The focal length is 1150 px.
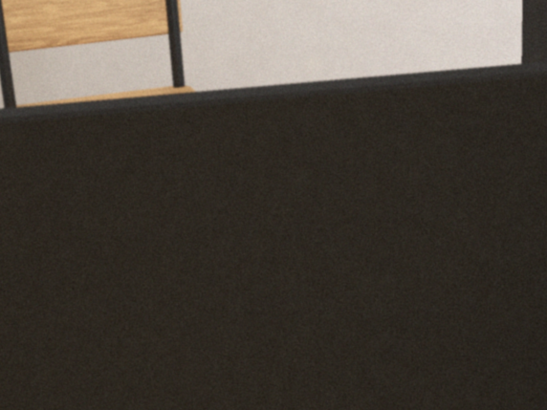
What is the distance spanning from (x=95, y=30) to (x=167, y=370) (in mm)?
2290

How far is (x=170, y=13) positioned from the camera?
2.55 metres

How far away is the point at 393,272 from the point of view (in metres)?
0.30

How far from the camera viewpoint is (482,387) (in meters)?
0.32

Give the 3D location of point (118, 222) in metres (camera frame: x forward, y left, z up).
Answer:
(0.285, 0.039, -0.004)

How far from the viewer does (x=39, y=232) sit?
0.28 metres

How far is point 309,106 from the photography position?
277 mm

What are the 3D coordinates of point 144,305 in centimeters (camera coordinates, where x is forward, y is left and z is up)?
(29.7, 3.3, -2.6)

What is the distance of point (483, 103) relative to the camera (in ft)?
0.92

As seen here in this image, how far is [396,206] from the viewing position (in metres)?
0.29

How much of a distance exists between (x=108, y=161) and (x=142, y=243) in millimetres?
24

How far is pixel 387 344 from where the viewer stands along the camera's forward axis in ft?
1.02

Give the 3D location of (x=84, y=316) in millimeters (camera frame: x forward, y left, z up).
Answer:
(297, 49, -29)

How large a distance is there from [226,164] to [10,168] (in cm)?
5.2

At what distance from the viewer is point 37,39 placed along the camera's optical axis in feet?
8.21
